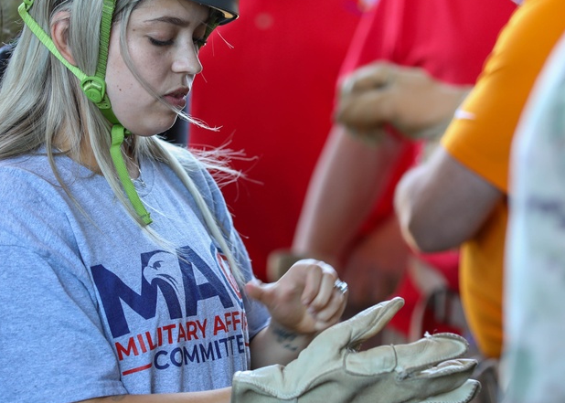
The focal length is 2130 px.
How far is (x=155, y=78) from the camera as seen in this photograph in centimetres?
398

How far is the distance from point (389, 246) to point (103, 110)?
354 centimetres

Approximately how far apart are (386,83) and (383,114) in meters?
0.09

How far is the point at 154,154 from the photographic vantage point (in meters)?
4.48

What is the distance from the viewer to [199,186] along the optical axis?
463 centimetres

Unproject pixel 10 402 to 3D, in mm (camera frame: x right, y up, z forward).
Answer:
(-453, -335, 3554)

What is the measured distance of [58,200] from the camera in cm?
379

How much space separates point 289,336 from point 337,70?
369 centimetres

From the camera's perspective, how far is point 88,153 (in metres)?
4.08

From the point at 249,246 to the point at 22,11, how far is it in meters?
3.75

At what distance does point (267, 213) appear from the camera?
783 cm

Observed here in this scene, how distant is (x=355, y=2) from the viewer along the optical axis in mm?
8025

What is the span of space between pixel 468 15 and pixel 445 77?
8.8 inches

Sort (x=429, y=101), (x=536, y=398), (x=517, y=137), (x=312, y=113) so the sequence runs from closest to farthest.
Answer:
(x=536, y=398) < (x=517, y=137) < (x=429, y=101) < (x=312, y=113)

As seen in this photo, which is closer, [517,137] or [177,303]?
[177,303]

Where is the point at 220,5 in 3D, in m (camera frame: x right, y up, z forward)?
(-0.12, 0.38, 4.09)

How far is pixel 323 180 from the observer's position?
23.5ft

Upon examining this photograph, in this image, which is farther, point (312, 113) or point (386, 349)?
point (312, 113)

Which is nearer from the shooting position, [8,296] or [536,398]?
[536,398]

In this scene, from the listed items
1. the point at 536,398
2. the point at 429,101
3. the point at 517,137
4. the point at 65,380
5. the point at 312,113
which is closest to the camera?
the point at 536,398

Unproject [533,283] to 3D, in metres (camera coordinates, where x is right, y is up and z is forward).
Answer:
(0.29, -0.09, 2.44)

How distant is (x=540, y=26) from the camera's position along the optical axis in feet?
15.9

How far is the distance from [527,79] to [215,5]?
112 centimetres
